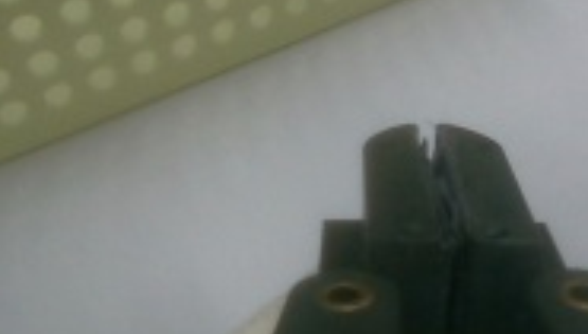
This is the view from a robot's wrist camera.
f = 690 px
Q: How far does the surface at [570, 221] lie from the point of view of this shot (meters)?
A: 0.222 m
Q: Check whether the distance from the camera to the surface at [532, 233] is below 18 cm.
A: Yes
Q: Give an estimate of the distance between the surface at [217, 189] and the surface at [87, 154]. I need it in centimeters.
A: 4.9 cm
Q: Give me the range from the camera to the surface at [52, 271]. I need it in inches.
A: 8.8 in
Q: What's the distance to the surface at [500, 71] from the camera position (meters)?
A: 0.262 m
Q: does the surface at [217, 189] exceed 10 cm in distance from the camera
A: Yes
